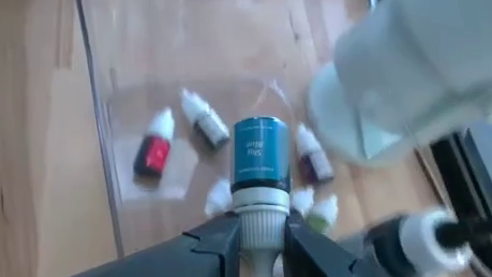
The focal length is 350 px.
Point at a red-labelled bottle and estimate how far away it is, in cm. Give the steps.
Pixel: (153, 151)
Edge pixels: (143, 137), (169, 148)
Size in pixels = √((169 - 143)² + (148 - 137)²) = 28 px
True size ≈ 1.9 cm
Depth = focal length × true size / size in pixels = 350 × 1.9 / 28 = 23.8 cm
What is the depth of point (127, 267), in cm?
6.0
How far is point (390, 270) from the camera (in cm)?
16.4
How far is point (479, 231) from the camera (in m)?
0.149
